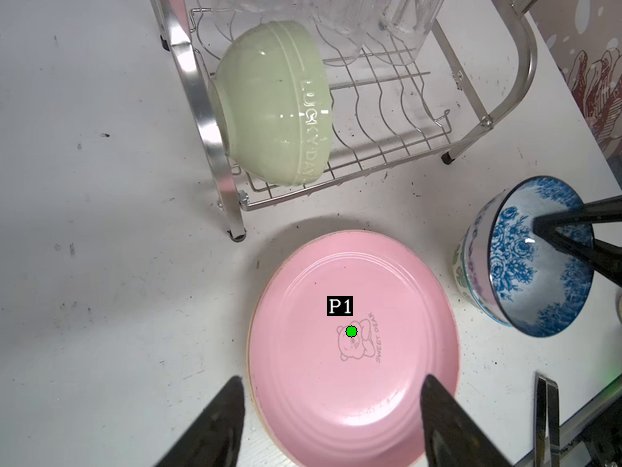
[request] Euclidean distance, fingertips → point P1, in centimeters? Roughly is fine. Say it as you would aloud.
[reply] eighteen centimetres
